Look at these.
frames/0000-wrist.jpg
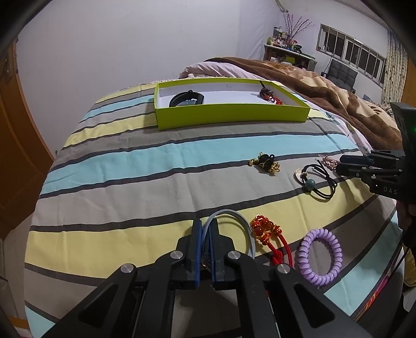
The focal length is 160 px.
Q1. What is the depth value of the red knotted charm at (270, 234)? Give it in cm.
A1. 12.2 centimeters

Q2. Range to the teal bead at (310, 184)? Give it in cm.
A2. 15.0 centimeters

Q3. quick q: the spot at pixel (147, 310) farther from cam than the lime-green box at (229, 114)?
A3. no

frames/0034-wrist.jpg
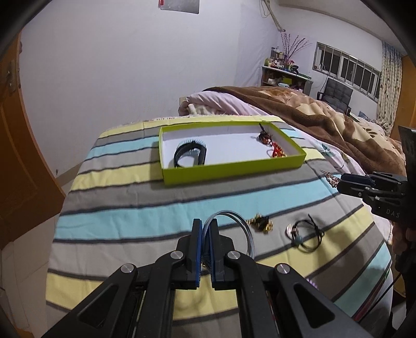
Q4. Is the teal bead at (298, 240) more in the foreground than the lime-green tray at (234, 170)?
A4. yes

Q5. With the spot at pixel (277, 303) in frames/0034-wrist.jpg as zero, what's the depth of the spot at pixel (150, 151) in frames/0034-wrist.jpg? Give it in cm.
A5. 26.2 centimeters

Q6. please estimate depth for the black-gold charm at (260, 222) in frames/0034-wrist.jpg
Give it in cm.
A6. 19.5 centimeters

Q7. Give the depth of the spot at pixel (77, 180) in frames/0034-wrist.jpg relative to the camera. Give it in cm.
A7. 23.9 centimeters

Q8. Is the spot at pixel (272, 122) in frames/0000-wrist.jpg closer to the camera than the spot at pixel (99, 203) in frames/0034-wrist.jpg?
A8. no

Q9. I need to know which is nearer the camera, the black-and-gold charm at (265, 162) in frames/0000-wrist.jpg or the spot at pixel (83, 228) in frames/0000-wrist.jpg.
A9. the spot at pixel (83, 228) in frames/0000-wrist.jpg

